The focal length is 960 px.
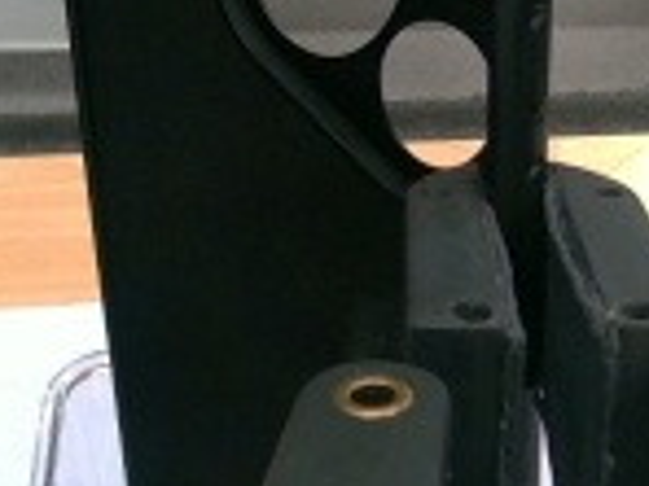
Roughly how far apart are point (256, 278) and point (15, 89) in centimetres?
132.9

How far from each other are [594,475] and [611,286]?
1.6 centimetres

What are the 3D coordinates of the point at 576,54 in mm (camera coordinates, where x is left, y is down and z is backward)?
(-430, -320, -1570)

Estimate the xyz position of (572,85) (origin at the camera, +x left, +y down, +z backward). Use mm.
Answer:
(-402, -255, -1497)

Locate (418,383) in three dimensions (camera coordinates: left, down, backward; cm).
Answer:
(-0.7, 1.1, -7.3)

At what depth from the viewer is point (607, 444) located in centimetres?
7.8

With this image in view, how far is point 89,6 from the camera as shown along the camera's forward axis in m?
0.125

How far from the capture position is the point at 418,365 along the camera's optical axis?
0.078 meters

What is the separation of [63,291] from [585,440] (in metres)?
0.254

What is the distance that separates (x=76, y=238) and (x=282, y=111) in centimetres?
22.0

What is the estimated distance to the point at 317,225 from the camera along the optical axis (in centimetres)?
13.2

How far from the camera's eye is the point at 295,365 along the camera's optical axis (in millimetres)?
139

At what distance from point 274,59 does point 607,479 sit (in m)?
0.068

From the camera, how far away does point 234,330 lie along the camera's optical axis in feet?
0.461

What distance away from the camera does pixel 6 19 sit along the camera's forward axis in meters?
1.324

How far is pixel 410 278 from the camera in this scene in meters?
0.086

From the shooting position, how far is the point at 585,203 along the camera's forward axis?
0.319ft
